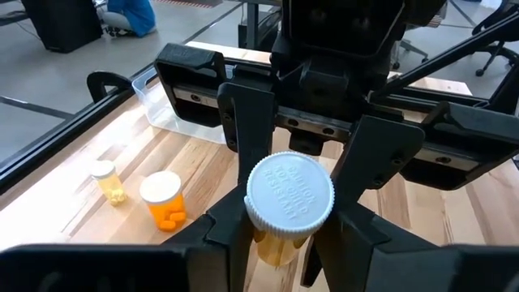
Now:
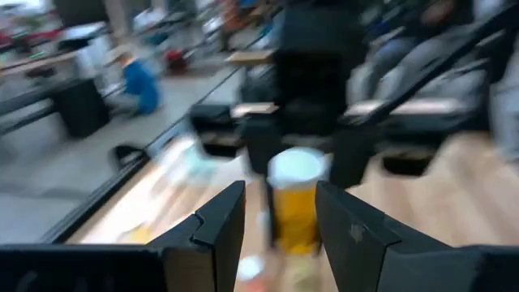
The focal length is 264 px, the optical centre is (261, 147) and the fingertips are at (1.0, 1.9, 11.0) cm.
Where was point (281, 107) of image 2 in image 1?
[284, 69]
